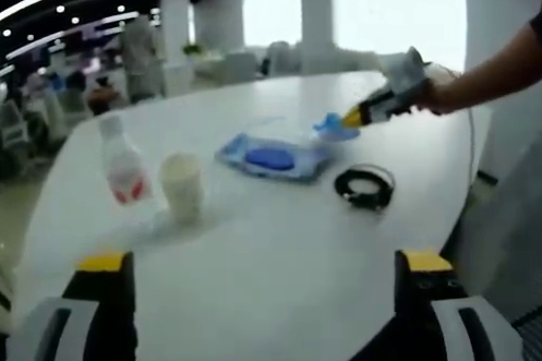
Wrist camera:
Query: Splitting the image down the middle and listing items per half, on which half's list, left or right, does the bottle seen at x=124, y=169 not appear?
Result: right
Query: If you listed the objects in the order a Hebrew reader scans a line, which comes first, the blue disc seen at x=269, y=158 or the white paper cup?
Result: the blue disc
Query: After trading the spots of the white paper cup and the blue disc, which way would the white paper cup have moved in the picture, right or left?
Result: right
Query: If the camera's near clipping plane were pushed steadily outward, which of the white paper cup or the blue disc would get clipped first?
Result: the white paper cup
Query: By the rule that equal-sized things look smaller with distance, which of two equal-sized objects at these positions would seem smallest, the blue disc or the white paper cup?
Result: the blue disc
